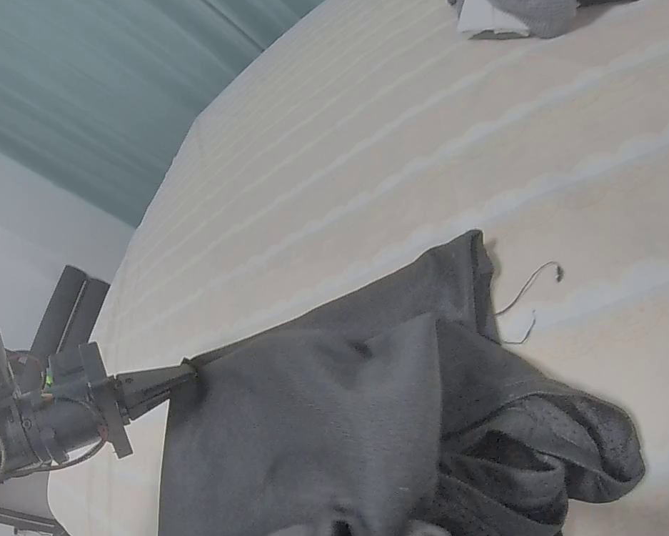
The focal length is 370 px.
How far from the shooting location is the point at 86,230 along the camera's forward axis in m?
2.217

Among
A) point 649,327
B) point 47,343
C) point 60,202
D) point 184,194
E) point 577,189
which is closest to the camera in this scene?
point 649,327

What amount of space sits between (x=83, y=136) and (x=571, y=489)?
242.5 cm

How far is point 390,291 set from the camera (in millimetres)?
219

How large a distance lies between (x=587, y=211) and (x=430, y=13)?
413mm

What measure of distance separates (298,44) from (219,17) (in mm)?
737

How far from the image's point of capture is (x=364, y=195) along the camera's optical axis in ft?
1.036

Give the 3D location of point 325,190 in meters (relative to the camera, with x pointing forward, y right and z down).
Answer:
(0.367, -0.009, -0.076)

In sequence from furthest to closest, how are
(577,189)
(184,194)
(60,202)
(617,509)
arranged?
(60,202)
(184,194)
(577,189)
(617,509)

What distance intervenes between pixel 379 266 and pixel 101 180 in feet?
8.036

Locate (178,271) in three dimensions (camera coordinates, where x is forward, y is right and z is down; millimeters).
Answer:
(574, -250, 0)

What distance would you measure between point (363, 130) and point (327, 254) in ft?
0.507

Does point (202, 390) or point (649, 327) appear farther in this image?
point (202, 390)

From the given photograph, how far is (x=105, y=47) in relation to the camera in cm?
142.5

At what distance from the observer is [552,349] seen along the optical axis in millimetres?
151

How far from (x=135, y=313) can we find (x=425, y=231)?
61.5 centimetres

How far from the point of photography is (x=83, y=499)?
1.516 ft

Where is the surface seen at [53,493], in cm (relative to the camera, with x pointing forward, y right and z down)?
(61.3, -65.0, 47.5)

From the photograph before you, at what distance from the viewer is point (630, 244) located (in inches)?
5.83

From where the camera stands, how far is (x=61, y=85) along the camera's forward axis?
155.5 cm

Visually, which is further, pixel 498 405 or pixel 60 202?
pixel 60 202

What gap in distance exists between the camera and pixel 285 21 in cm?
136.6

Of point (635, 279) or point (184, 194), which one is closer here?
point (635, 279)
